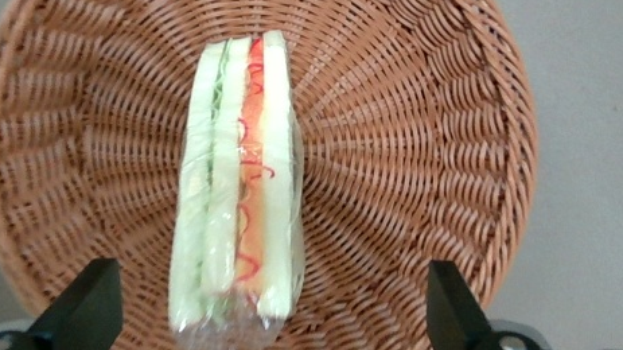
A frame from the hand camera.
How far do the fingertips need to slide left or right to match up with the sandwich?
From here, 2.2 centimetres left.
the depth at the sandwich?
22.3 centimetres or so.
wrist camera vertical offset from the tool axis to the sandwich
I'd say 0.5 centimetres up.
